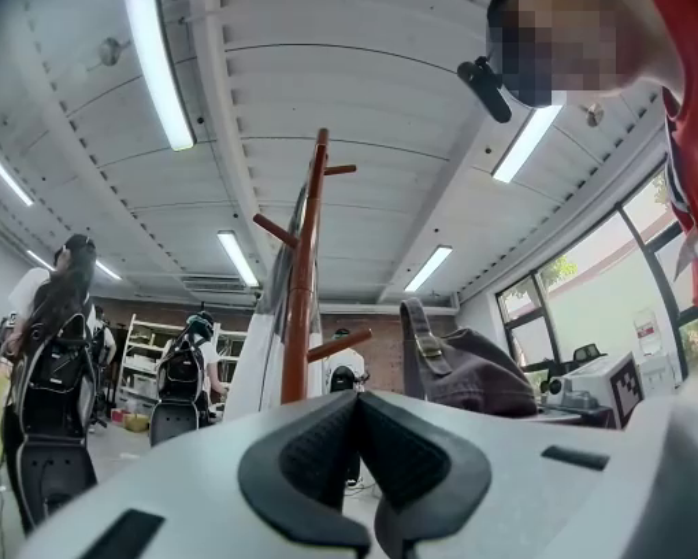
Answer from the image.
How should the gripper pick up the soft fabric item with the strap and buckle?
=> Grip it by the strap
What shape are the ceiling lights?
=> They are long, narrow, straight bars.
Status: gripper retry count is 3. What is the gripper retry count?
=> The gripper retry count is 3.
How much further from the camera does the point at (459, 233) appear to be than the point at (389, 206)? (Unit: meters) A rough figure will do.
=> 0.4
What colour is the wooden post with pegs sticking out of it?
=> Reddish brown
